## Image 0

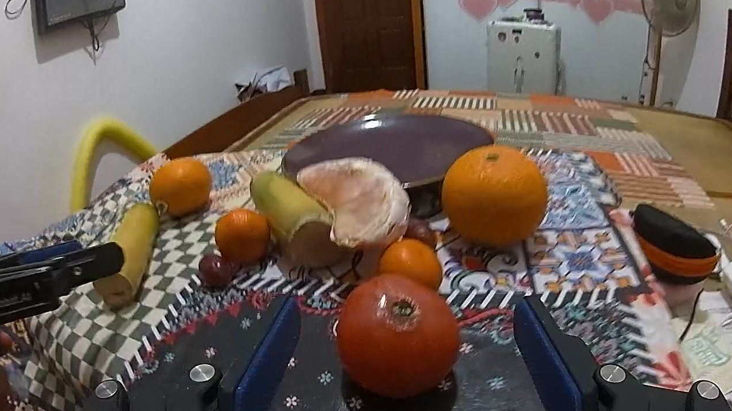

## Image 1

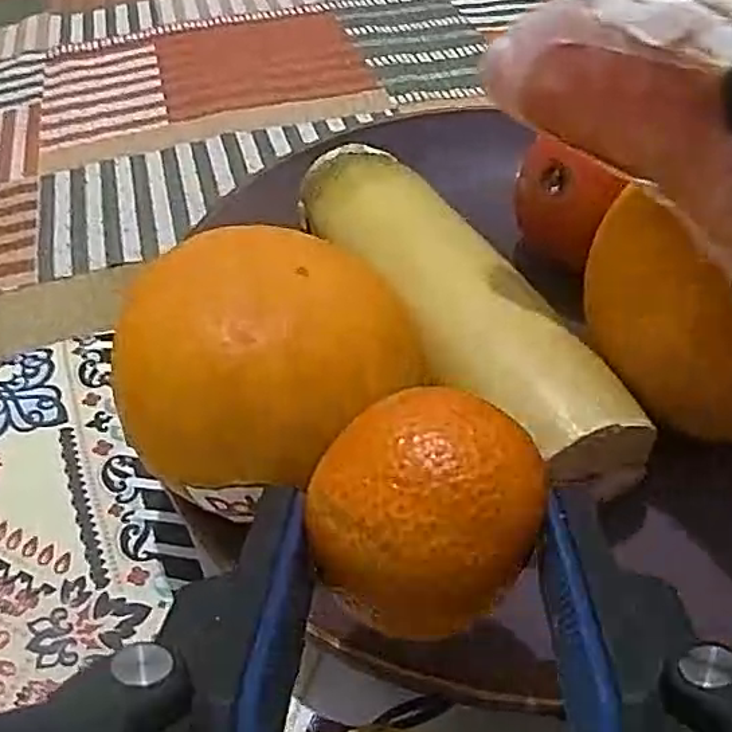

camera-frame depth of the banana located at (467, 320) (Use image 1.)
176 mm, roughly.
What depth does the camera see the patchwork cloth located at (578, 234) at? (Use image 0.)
Close to 222 mm.
